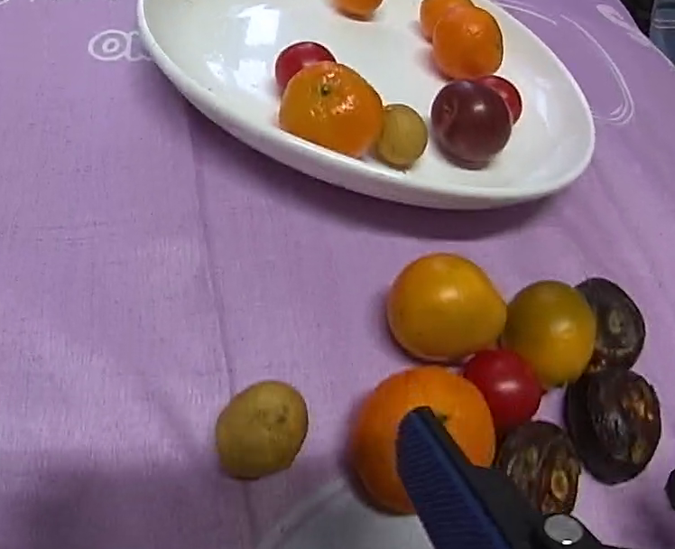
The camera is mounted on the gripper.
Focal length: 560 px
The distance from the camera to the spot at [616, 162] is 32 cm.
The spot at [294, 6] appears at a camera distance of 32 cm.
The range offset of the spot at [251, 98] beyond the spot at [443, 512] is 16 cm.
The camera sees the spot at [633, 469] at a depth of 18 cm.
